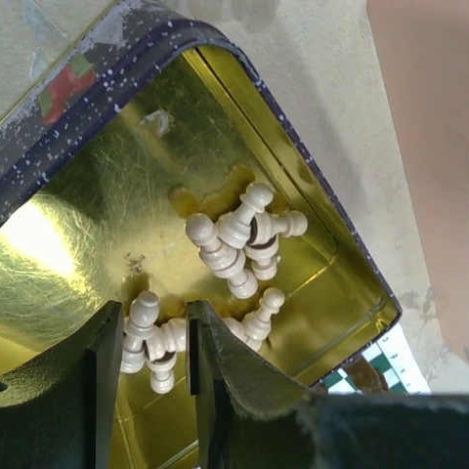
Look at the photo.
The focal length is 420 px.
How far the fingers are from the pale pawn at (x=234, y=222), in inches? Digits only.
1.9

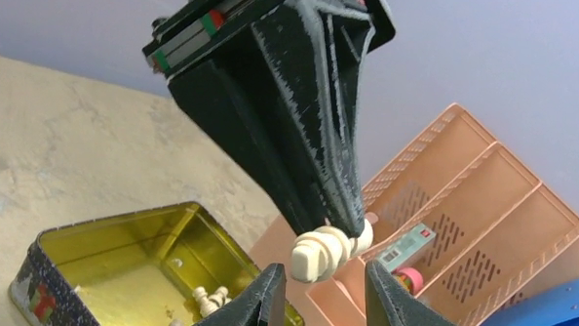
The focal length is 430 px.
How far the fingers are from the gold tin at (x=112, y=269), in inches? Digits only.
11.1

